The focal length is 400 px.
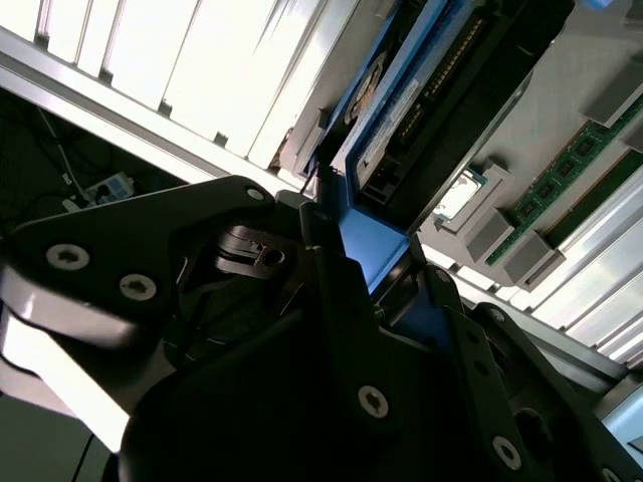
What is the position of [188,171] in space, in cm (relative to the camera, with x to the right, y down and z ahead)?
(-9.2, -4.7, 27.7)

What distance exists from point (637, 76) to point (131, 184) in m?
1.212

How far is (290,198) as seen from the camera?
0.125 metres

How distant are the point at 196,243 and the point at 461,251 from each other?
0.237m

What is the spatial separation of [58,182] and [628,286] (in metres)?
1.364

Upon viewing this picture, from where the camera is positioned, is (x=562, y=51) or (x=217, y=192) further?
(x=562, y=51)

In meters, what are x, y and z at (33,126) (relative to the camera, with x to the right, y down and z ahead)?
(-0.804, -0.318, 1.104)

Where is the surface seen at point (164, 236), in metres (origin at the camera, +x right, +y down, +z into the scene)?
(-0.032, -0.001, 0.081)

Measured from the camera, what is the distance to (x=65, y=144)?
3.696ft

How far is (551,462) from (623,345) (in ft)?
1.115

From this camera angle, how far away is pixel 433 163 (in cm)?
11.3

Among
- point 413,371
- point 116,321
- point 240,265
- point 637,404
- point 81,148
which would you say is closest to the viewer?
point 116,321

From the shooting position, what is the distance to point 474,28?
0.335 ft

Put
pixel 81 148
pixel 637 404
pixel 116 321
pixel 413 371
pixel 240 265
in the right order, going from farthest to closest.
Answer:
pixel 81 148, pixel 637 404, pixel 240 265, pixel 413 371, pixel 116 321

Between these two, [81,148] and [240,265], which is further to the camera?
[81,148]

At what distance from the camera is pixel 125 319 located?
0.063 meters

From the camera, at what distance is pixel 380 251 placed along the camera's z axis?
12.4 cm

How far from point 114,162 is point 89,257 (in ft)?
4.068

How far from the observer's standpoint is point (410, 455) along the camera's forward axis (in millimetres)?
66

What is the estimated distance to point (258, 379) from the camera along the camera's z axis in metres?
0.069

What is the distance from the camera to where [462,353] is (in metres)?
0.086

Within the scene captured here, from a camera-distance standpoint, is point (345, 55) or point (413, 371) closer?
point (413, 371)

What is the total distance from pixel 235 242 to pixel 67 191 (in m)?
1.329
